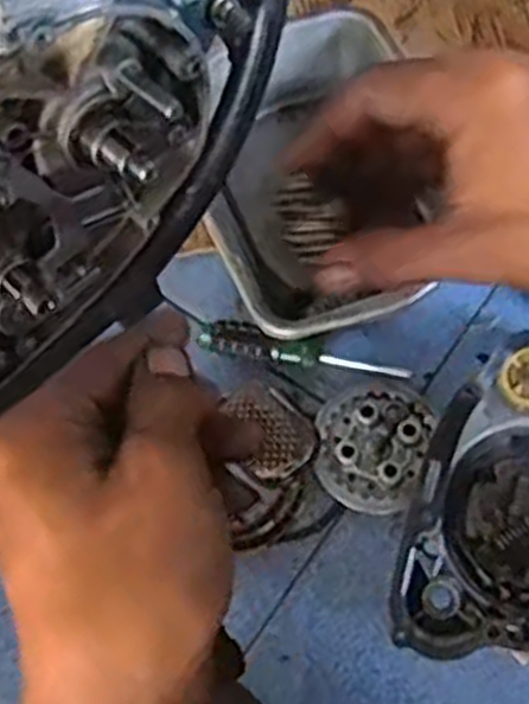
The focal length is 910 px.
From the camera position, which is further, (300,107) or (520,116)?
(300,107)

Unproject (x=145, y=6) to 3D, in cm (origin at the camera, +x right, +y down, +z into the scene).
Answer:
(-5.6, -16.2, 42.4)

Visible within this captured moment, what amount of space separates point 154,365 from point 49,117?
7.57 inches

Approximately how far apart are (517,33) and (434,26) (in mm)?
84

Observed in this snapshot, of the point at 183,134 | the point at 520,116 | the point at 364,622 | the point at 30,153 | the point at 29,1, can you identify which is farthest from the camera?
the point at 364,622

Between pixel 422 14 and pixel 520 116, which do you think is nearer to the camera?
pixel 520 116

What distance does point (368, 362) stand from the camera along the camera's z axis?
78.7cm

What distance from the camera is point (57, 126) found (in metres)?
0.437

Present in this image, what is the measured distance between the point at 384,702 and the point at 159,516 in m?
0.524

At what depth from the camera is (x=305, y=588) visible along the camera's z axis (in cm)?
73.0

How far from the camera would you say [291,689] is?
2.291 ft

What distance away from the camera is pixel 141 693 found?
22.1cm

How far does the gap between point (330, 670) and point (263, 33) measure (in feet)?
1.554

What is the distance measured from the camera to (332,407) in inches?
30.55

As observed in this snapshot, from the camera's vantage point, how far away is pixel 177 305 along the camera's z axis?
826 millimetres

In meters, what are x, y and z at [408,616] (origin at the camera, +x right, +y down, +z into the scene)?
(0.107, 0.195, 0.674)

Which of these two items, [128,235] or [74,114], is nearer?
[74,114]

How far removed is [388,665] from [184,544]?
20.44 inches

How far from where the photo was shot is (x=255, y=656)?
2.324 ft

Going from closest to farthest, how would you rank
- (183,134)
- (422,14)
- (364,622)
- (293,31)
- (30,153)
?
(30,153) → (183,134) → (364,622) → (293,31) → (422,14)

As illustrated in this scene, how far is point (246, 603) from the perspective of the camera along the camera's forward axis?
724mm

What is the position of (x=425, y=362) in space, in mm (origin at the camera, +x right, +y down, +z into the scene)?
(140, 9, 783)

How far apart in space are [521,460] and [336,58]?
15.98 inches
